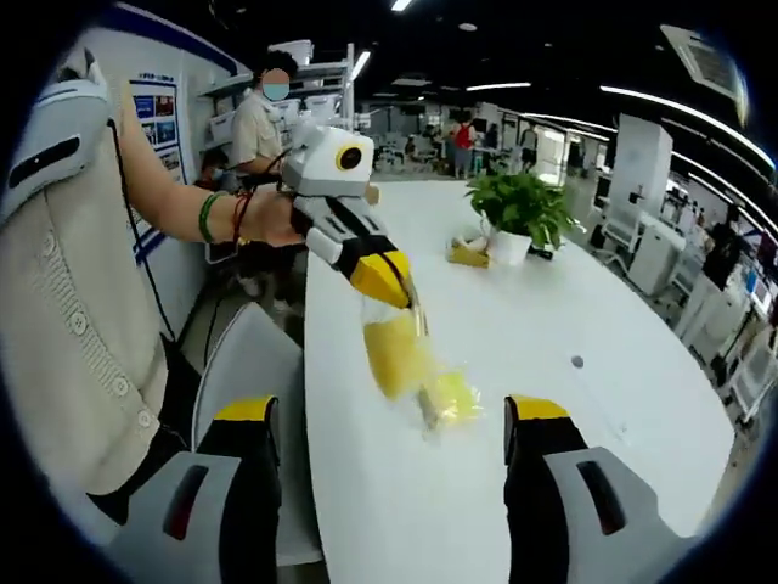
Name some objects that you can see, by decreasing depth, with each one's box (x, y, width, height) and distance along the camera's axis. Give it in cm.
- white chair: [413, 136, 22, 37]; 544.5 cm
- green potted plant: [467, 173, 108, 92]; 67.0 cm
- white chair: [192, 303, 131, 263]; 39.6 cm
- small dark round object: [338, 147, 24, 23]; 20.8 cm

